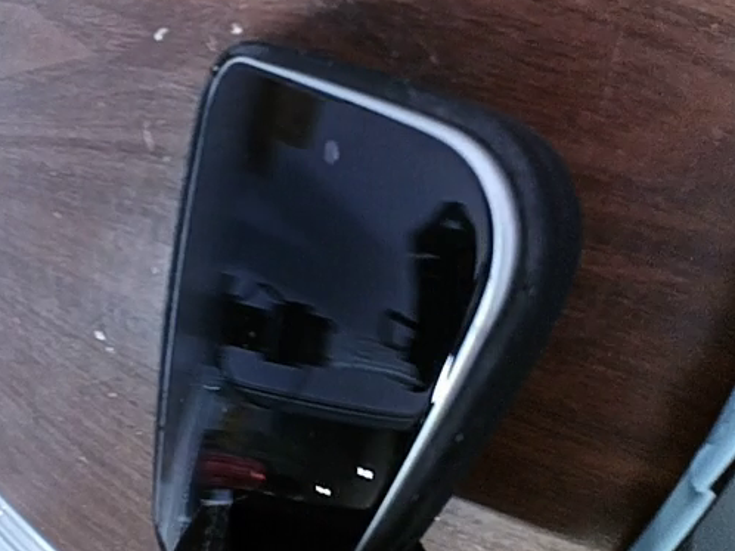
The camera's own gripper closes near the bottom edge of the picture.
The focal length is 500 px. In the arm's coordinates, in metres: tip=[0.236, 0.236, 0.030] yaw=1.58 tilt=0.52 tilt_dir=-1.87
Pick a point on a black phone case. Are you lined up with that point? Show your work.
Black phone case: pixel (529, 284)
Going straight down, the gripper lands at: (307, 532)
Gap right in the picture ≈ 0.034 m
Gap up in the picture ≈ 0.060 m
Picture right, in the arm's axes = (cos(yaw), sin(yaw)) = (cos(1.58), sin(1.58)) = (-0.009, 1.000)
Picture up, in the arm's axes = (-sin(yaw), cos(yaw)) = (-1.000, -0.009)
Move = gap right × picture right + gap up × picture up = 0.034 × (-0.009, 1.000) + 0.060 × (-1.000, -0.009) = (-0.060, 0.033) m
Goal = tip + move = (0.236, 0.236) + (-0.060, 0.033) = (0.176, 0.269) m
Length of the move = √((-0.060)² + 0.033²) = 0.068 m
Lined up (within 0.02 m)? 0.068 ≥ 0.02, so no
